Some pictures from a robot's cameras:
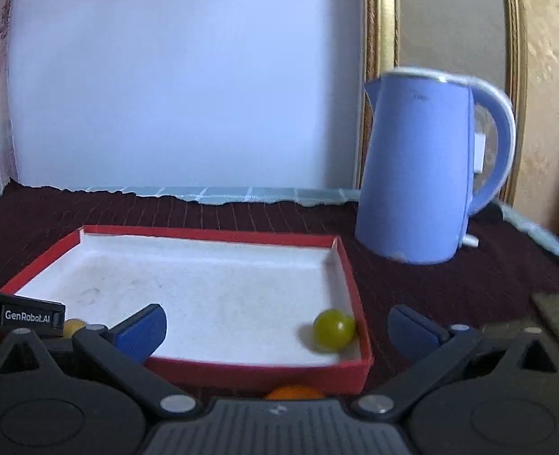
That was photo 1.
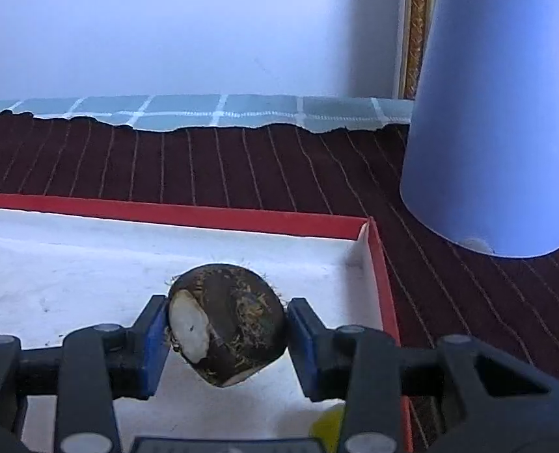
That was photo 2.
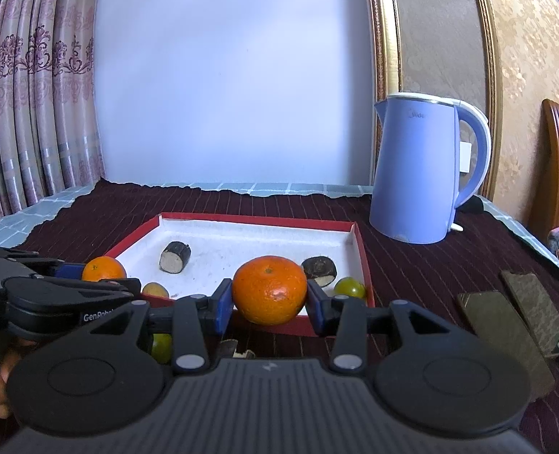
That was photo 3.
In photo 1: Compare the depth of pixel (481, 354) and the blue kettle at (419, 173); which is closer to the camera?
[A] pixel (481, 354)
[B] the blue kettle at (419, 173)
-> A
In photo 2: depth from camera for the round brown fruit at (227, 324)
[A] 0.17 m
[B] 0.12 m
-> B
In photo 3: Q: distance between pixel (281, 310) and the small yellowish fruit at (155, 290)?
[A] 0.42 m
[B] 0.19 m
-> B
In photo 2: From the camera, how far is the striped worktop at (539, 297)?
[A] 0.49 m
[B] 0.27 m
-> B
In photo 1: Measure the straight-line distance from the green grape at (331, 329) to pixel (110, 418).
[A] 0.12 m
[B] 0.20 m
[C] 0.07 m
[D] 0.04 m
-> B
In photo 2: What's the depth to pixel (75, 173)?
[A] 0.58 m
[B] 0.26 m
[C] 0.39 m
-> C
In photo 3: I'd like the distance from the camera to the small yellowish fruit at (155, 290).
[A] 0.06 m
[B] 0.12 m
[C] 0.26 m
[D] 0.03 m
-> C
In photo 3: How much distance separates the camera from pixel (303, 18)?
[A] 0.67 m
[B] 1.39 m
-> A
